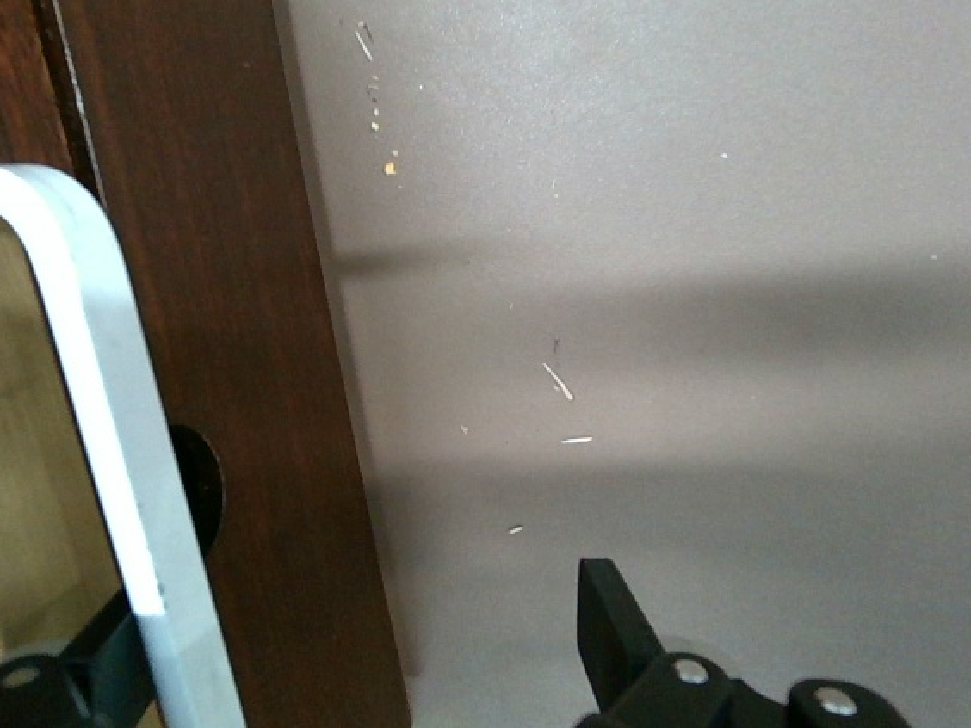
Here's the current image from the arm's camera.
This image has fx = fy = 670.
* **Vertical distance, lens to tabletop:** 236 mm.
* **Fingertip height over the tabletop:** 103 mm.
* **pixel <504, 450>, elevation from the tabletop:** 0 mm.
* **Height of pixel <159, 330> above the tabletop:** 100 mm.
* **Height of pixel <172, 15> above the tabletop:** 66 mm.
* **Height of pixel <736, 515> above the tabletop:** 0 mm.
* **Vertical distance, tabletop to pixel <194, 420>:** 95 mm.
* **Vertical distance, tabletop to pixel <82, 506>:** 141 mm.
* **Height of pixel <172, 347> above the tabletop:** 96 mm.
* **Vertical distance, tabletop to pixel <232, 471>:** 84 mm.
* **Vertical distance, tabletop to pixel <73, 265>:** 152 mm.
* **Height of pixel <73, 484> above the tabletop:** 142 mm.
